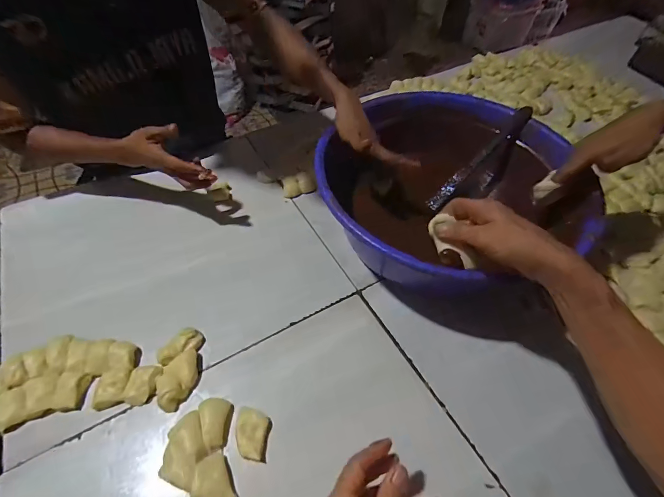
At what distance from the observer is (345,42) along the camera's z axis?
6.205ft

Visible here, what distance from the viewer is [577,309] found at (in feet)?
1.060

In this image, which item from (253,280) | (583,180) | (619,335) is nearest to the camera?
(619,335)

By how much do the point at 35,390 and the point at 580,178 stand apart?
79.4 cm

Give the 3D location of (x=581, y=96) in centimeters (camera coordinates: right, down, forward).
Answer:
(64.3, -39.2, 89.3)

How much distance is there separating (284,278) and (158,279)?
0.853ft

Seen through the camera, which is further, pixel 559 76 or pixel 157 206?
pixel 559 76

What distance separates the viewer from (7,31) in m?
0.520

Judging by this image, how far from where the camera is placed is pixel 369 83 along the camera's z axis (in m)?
2.255

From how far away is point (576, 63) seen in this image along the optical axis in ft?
3.281

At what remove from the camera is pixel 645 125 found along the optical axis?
433 mm

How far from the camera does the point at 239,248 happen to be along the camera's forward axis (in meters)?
0.772

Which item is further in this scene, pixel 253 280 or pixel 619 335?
pixel 253 280

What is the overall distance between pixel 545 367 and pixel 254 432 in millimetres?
390

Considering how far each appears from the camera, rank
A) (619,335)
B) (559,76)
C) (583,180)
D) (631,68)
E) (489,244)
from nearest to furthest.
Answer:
(619,335), (489,244), (583,180), (559,76), (631,68)

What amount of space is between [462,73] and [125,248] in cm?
95.7

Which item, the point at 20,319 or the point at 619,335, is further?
the point at 20,319

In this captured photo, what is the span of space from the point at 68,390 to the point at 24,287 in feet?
0.723

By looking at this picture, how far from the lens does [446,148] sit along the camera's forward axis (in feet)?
2.325

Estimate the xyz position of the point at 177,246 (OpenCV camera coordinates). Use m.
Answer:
(-0.312, -0.005, 0.697)

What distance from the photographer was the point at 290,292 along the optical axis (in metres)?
0.792

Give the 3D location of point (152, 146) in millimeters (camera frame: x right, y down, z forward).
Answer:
(-287, -164, 552)

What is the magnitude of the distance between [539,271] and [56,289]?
0.698m
